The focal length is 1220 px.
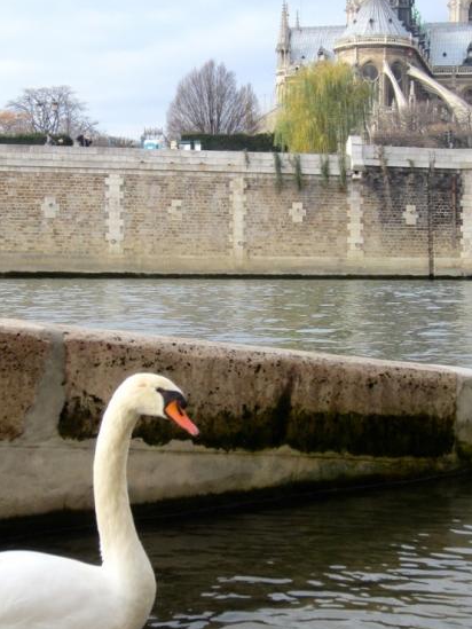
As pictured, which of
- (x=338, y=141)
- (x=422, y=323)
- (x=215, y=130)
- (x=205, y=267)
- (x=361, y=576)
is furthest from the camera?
(x=215, y=130)

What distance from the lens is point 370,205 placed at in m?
38.7

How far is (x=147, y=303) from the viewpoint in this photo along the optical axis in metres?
21.9

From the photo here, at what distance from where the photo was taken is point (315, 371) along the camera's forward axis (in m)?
5.65

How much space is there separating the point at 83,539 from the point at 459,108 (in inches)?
2541

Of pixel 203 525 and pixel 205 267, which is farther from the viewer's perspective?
pixel 205 267

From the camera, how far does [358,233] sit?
38553 millimetres

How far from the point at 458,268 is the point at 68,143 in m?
19.8

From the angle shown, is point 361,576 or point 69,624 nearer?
point 69,624

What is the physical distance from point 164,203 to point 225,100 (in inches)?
1629

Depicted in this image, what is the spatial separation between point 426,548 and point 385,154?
114 feet

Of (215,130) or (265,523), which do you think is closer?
(265,523)

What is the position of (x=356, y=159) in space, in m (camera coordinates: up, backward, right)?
(4.89, -38.74, 3.82)

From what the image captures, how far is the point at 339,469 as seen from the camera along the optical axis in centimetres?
592

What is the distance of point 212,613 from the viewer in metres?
4.13

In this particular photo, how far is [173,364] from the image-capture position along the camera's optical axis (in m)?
5.23

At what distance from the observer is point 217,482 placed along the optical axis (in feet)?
18.0

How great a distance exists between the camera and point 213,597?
14.1 ft

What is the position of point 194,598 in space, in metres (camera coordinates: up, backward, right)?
(-0.99, -4.28, -0.15)

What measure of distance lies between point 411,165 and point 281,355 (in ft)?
113

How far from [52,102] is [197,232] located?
3950cm

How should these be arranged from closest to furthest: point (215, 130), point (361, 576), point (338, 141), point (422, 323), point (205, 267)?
1. point (361, 576)
2. point (422, 323)
3. point (205, 267)
4. point (338, 141)
5. point (215, 130)

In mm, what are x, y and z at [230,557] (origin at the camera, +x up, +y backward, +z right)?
(-948, -4795, -20)
